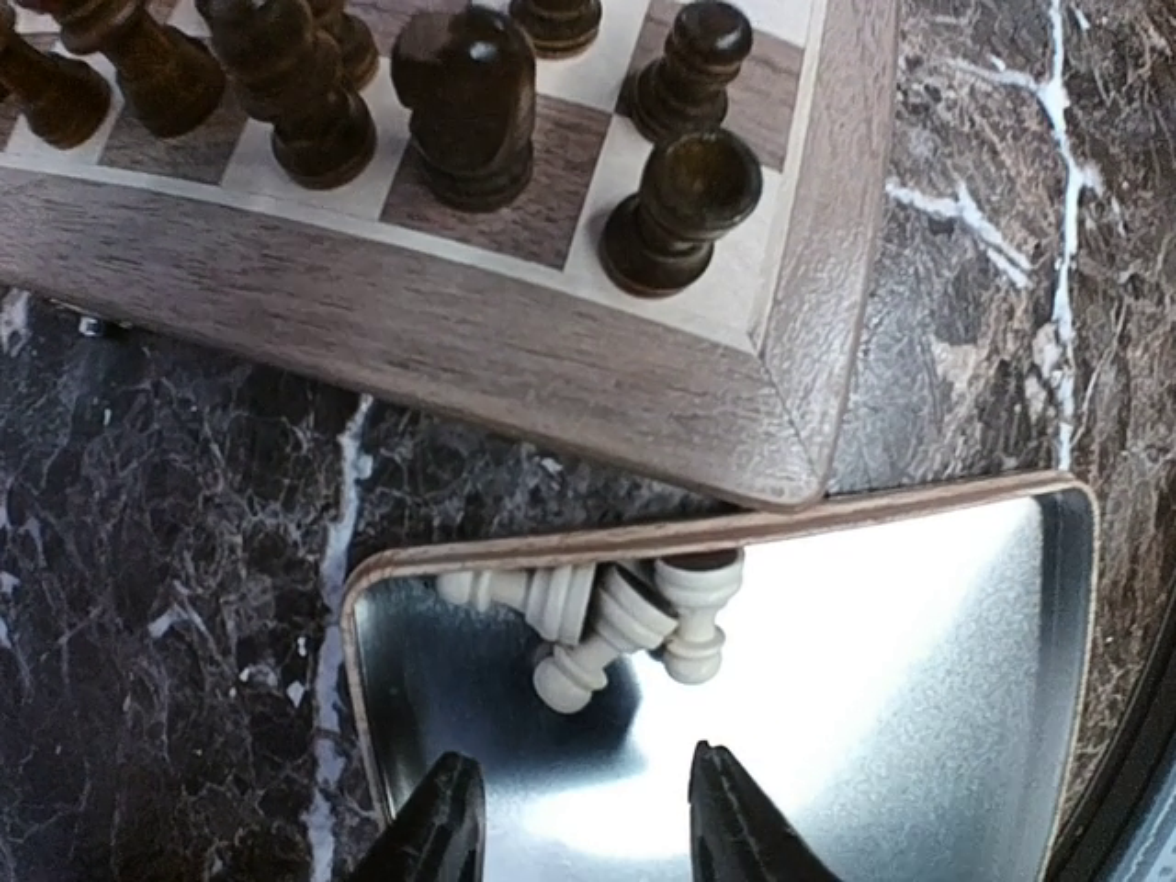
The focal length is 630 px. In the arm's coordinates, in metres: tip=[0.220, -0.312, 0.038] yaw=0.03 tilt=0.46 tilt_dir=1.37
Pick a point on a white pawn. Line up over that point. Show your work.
White pawn: pixel (631, 616)
Going straight down, the gripper lands at: (572, 721)
Gap right in the picture ≈ 0.010 m
Gap up in the picture ≈ 0.025 m
Picture right, in the arm's axes = (cos(yaw), sin(yaw)) = (cos(0.03), sin(0.03)) = (1.000, 0.030)
Picture up, in the arm's axes = (-sin(yaw), cos(yaw)) = (-0.030, 1.000)
Move = gap right × picture right + gap up × picture up = 0.010 × (1.000, 0.030) + 0.025 × (-0.030, 1.000) = (0.009, 0.025) m
Goal = tip + move = (0.220, -0.312) + (0.009, 0.025) = (0.229, -0.287) m
Length of the move = √(0.009² + 0.025²) = 0.027 m
Already lined up (within 0.02 m)? 0.027 ≥ 0.02, so no
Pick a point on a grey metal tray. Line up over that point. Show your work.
Grey metal tray: pixel (895, 693)
Going straight down, the gripper lands at: (572, 721)
Gap right in the picture ≈ 0.075 m
Gap up in the picture ≈ -0.004 m
Picture right, in the arm's axes = (cos(yaw), sin(yaw)) = (cos(0.03), sin(0.03)) = (1.000, 0.030)
Picture up, in the arm's axes = (-sin(yaw), cos(yaw)) = (-0.030, 1.000)
Move = gap right × picture right + gap up × picture up = 0.075 × (1.000, 0.030) + (-0.004) × (-0.030, 1.000) = (0.075, -0.002) m
Goal = tip + move = (0.220, -0.312) + (0.075, -0.002) = (0.295, -0.314) m
Length of the move = √(0.075² + (-0.002)²) = 0.075 m
Already lined up (within 0.02 m)? 0.075 ≥ 0.02, so no
